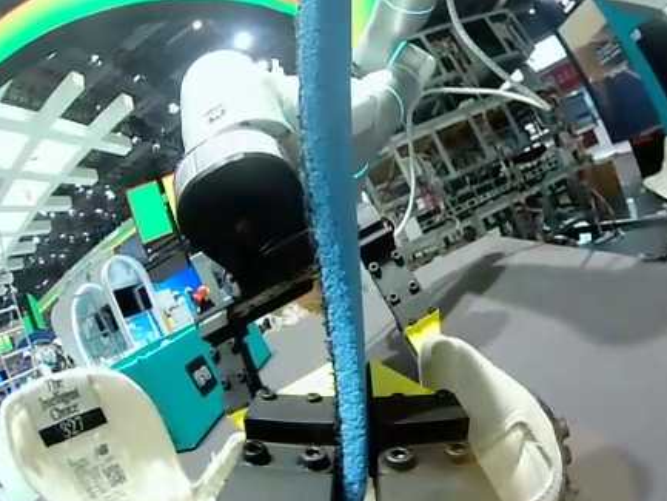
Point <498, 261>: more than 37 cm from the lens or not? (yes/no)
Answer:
yes
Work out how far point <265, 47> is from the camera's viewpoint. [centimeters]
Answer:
It's 532.0 cm away.
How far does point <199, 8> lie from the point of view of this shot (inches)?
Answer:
139.4 in, roughly.
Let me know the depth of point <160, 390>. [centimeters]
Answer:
Looks like 36.2 cm.
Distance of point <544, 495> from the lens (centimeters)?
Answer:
About 6.6 cm.
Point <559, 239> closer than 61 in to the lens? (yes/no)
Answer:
no
